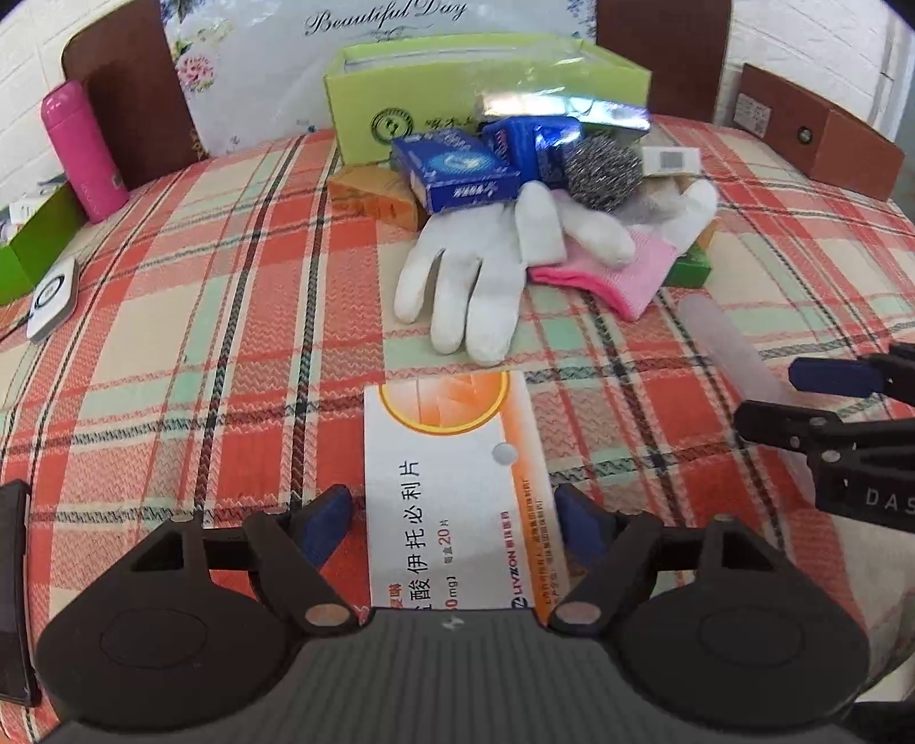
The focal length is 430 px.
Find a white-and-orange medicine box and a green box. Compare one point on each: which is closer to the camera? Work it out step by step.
White-and-orange medicine box: pixel (458, 494), depth ≈ 14.4 cm
Green box: pixel (389, 88), depth ≈ 27.0 cm
Comparison: 14.4 < 27.0
Closer: white-and-orange medicine box
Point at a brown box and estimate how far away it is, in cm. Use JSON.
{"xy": [376, 192], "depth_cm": 26.1}
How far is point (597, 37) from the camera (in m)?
0.35
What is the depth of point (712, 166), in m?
0.34
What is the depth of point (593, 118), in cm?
27.0
